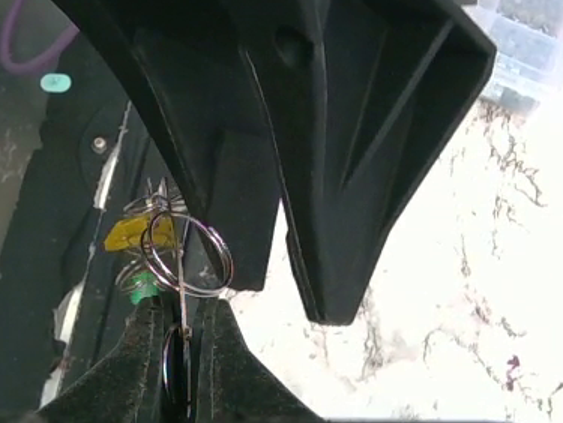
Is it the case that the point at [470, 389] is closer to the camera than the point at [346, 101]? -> No
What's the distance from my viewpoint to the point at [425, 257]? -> ~43.7 cm
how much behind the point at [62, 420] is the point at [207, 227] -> ~9.9 cm
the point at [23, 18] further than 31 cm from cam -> Yes
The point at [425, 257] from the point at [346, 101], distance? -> ~31.8 cm
